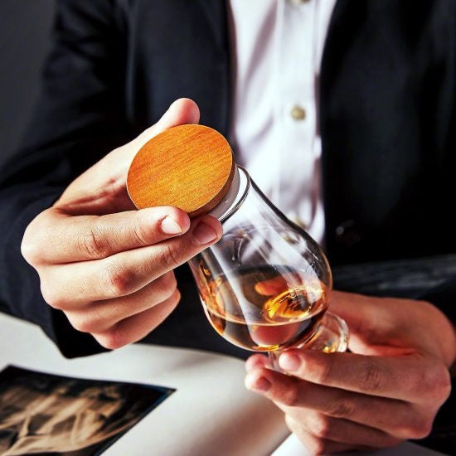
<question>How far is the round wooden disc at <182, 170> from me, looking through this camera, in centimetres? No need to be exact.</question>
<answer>Close to 46 cm.</answer>
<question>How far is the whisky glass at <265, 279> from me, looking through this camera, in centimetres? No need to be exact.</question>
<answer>Close to 50 cm.</answer>
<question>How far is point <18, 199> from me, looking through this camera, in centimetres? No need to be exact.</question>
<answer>Close to 68 cm.</answer>
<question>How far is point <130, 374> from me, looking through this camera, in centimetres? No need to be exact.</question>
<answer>Close to 63 cm.</answer>
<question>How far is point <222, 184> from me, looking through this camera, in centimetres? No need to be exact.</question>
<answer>Close to 46 cm.</answer>
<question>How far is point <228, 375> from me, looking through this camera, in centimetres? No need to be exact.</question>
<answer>Close to 60 cm.</answer>
